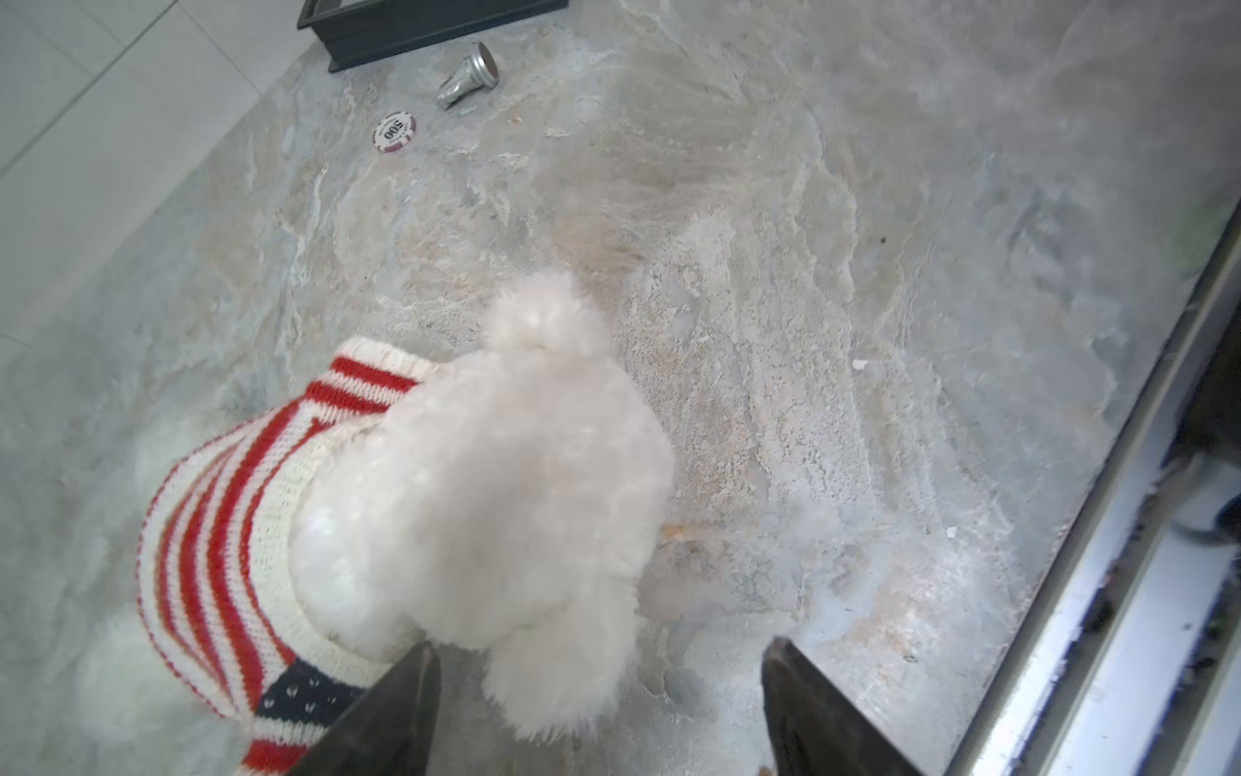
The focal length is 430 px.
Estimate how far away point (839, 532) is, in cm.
20.4
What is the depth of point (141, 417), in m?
0.34
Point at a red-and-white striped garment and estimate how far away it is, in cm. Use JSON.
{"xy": [213, 628], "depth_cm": 15.3}
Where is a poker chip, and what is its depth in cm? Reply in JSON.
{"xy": [394, 133], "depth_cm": 37.2}
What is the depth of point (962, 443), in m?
0.20
